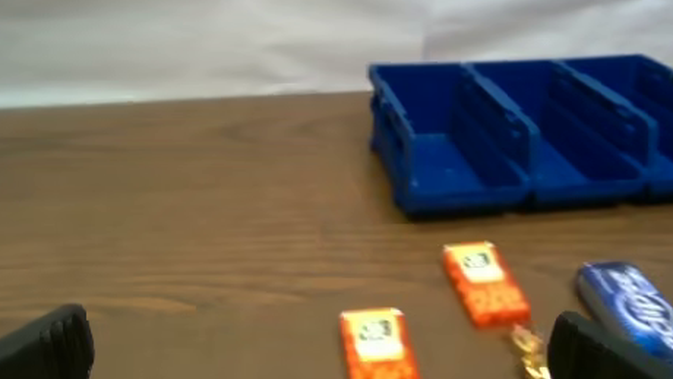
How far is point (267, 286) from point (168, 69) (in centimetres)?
36.2

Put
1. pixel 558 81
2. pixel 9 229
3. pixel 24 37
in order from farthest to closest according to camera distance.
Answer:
1. pixel 24 37
2. pixel 558 81
3. pixel 9 229

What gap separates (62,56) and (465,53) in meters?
0.507

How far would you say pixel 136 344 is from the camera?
29.2cm

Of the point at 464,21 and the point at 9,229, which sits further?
the point at 464,21

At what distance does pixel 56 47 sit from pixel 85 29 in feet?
0.146

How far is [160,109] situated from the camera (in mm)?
573

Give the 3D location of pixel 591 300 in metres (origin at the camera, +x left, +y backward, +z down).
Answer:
(-0.164, -0.317, 0.071)

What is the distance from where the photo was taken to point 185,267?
13.81 inches

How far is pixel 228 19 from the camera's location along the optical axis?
0.550 metres

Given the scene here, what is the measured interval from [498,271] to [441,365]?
85 millimetres

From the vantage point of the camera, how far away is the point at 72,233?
377 millimetres

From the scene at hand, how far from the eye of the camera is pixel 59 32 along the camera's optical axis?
53.3 centimetres

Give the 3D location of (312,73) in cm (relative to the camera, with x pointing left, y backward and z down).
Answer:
(3.1, -60.4, -14.9)

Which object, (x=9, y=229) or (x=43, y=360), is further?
(x=9, y=229)

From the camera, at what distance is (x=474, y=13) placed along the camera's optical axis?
586 mm

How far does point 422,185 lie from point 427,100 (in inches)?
4.24

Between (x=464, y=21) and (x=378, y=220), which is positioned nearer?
(x=378, y=220)

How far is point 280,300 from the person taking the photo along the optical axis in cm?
32.6

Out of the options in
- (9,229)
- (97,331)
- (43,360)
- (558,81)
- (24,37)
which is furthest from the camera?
(24,37)

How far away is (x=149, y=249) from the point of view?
365 millimetres

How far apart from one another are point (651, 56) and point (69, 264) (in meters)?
0.749

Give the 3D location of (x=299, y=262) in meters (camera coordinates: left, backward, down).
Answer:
(0.028, -0.357, 0.054)
